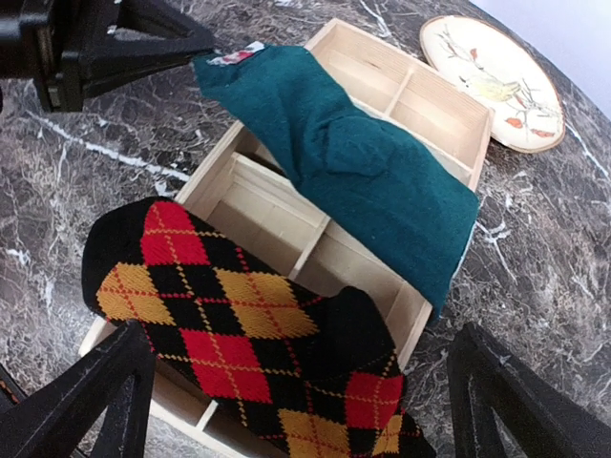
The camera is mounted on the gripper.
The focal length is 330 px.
Q: can u tell if the round cream plate at pixel (474, 56) is left or right of gripper
Tell me briefly.
A: Right, judging by the image.
Q: How far must the end effector move forward until its tips are level with the round cream plate at pixel (474, 56) (m)? A rough figure will do. Tell me briefly.
A: 0.32 m ahead.
Q: The distance from the gripper fingertips to the fabric at pixel (298, 363) is what (m)? A rough figure will do. Tell me briefly.
A: Something like 0.08 m.
